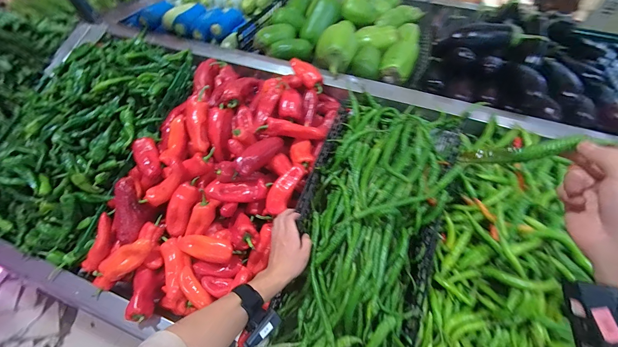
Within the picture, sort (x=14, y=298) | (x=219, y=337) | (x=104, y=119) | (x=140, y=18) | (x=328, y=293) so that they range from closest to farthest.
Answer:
(x=219, y=337)
(x=328, y=293)
(x=104, y=119)
(x=140, y=18)
(x=14, y=298)

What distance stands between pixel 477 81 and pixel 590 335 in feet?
2.488

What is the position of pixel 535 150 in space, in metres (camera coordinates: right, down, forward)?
(0.265, -0.027, 0.307)

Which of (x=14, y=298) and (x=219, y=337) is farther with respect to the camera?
(x=14, y=298)

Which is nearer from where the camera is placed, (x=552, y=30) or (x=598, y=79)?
(x=598, y=79)

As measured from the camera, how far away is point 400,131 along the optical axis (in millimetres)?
676

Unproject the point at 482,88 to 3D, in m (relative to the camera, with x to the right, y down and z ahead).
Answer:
(0.514, -0.251, 0.779)

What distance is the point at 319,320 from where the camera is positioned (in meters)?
0.531

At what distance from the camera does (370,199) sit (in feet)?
1.909

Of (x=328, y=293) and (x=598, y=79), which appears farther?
(x=598, y=79)

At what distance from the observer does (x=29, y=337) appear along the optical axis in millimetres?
1252

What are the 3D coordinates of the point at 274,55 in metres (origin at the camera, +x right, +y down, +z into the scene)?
(-0.117, -0.396, 0.885)

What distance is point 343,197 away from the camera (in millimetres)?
619

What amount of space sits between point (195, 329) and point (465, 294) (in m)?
0.518

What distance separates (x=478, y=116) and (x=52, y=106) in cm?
110.4

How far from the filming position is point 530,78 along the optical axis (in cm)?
73.0

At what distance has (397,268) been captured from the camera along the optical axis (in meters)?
0.515

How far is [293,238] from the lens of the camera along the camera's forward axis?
1.792 feet

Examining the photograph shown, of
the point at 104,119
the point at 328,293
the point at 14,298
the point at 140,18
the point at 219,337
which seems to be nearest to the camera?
the point at 219,337

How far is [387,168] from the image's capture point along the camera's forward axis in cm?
59.1

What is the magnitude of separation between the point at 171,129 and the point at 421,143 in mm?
642

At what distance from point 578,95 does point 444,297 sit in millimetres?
692

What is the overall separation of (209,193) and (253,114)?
0.248 m
